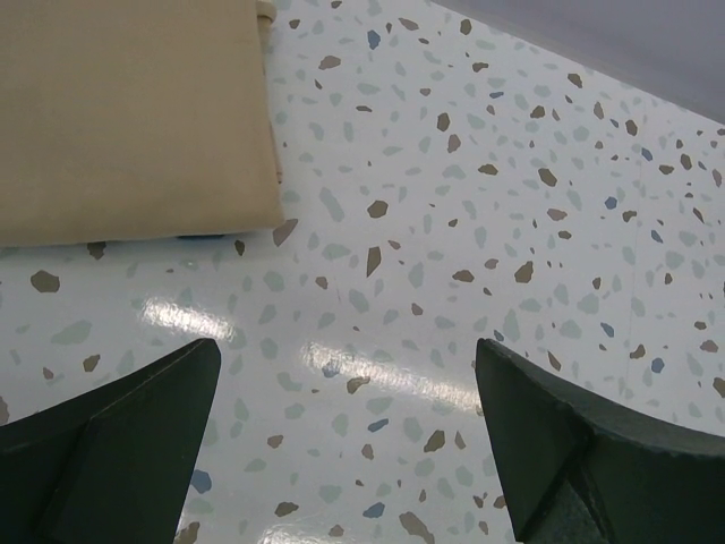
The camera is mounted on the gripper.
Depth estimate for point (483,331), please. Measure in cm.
about 36.3 cm
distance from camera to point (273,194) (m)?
about 0.288 m
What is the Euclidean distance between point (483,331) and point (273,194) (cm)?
about 19.9 cm
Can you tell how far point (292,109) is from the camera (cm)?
about 37.6 cm
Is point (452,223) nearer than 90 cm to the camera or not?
yes
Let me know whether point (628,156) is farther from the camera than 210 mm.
yes
